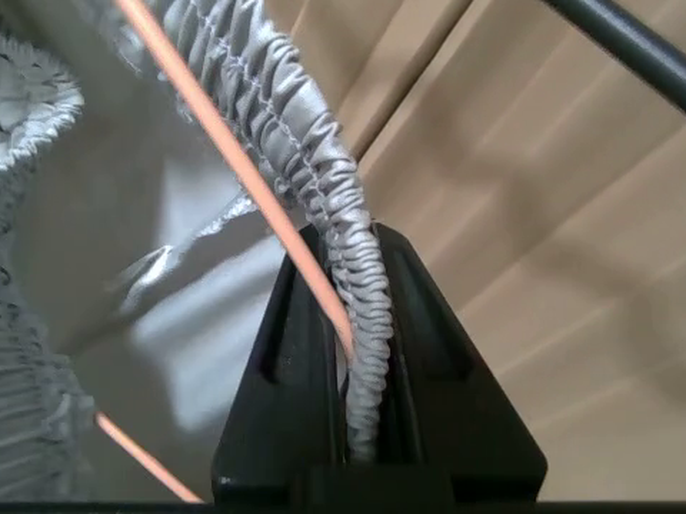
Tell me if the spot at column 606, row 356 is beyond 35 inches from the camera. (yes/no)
No.
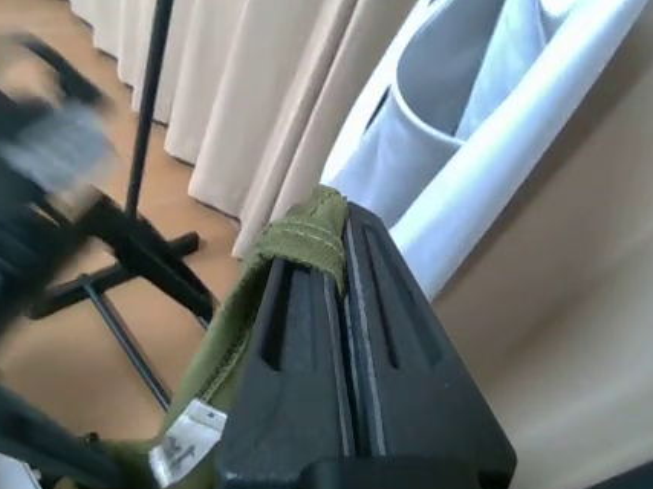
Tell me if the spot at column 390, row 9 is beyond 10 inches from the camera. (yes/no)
Yes.
